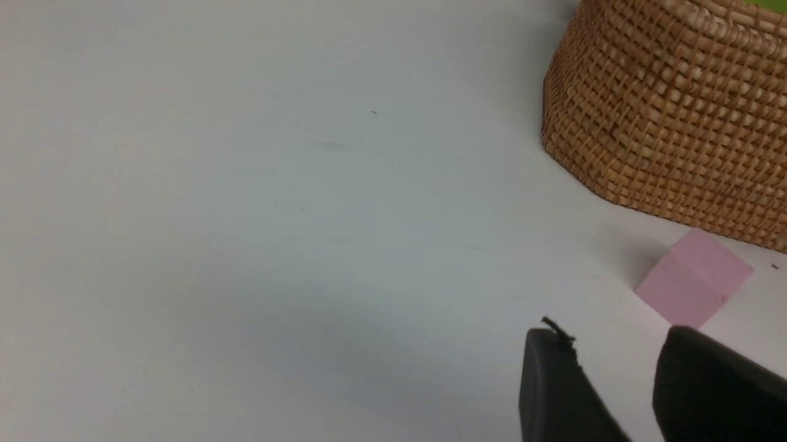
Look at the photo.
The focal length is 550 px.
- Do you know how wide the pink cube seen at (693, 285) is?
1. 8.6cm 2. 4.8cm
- 2.
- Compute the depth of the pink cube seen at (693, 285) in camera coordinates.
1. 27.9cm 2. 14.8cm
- 1.
